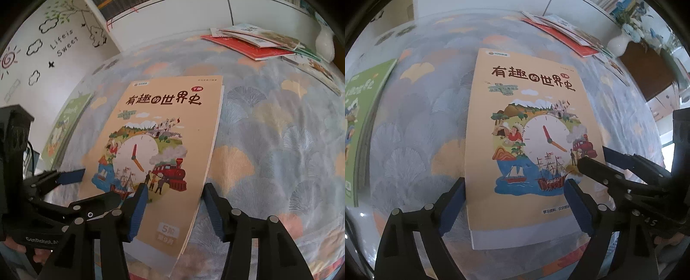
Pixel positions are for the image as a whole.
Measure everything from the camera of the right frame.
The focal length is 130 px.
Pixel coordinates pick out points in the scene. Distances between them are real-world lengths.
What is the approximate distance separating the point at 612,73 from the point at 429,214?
0.467 metres

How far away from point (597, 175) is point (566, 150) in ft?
0.136

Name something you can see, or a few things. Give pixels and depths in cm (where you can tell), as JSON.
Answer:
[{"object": "brown cabinet", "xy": [647, 66]}, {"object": "orange book", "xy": [530, 137], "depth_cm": 12.5}, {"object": "white vase", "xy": [618, 44]}, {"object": "green book", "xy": [360, 116]}]

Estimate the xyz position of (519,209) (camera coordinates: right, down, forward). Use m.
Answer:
(0.003, 0.056, 0.103)

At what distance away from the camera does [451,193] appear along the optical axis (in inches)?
3.19

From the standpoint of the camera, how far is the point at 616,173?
90 millimetres

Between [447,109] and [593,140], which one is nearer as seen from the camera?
[447,109]

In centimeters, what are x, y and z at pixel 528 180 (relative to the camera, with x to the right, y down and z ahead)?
(1.1, 3.2, 11.2)

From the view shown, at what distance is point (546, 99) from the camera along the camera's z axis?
148 millimetres

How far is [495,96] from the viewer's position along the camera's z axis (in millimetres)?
131

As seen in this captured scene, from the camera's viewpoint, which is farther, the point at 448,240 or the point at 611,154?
the point at 611,154

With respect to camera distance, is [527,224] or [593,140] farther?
[593,140]

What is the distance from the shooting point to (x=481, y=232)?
3.59 inches

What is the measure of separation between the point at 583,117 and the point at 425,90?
201mm

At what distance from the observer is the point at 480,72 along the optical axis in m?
0.138

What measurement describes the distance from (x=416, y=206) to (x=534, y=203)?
10.9 cm

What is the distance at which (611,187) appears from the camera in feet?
0.285

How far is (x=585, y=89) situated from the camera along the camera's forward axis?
7.06 inches
